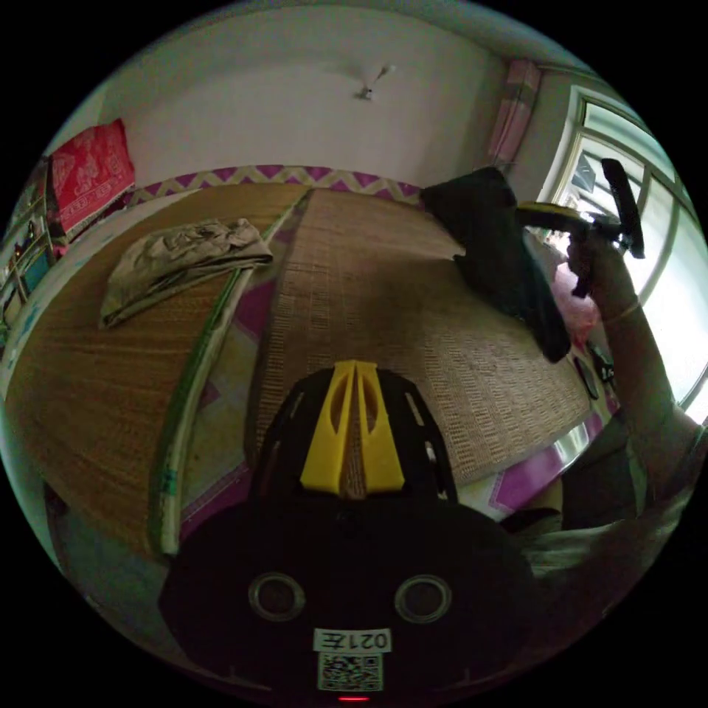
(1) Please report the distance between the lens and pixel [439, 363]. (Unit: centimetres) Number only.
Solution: 37.9
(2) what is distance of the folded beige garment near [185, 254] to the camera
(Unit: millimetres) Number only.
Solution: 344
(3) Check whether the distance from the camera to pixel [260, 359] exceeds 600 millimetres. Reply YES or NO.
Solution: NO
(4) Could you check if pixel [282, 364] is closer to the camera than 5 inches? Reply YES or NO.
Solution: NO
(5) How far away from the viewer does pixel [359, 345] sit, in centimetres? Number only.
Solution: 36.2
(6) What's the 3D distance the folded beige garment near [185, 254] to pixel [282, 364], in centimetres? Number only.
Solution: 37.6
